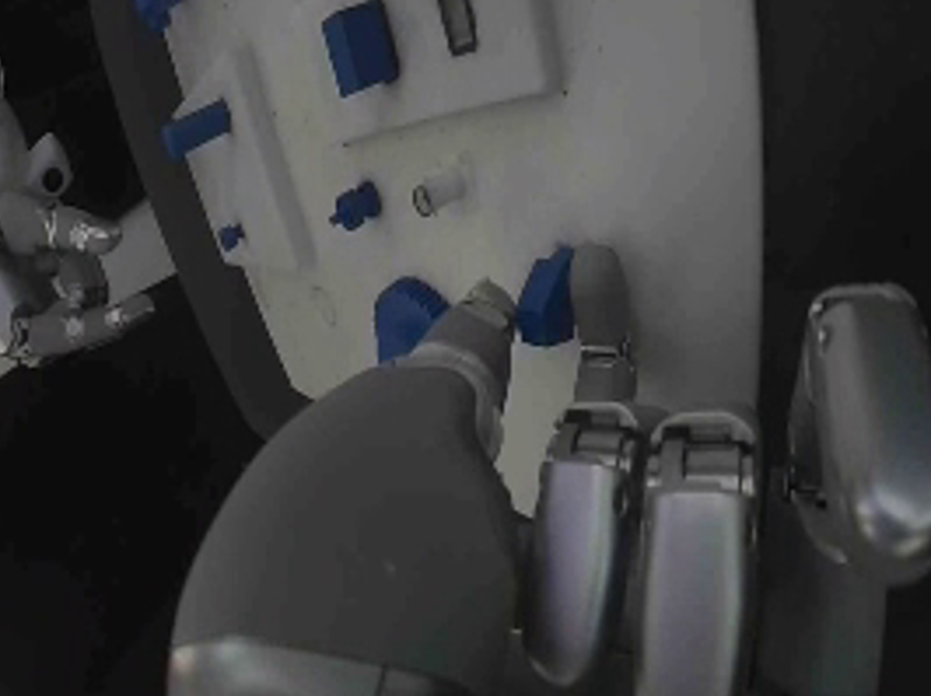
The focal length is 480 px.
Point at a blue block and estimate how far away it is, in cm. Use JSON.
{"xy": [362, 43], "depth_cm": 13.1}
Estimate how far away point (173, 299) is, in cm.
122.4
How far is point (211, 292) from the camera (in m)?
0.478
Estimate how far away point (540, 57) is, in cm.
11.3
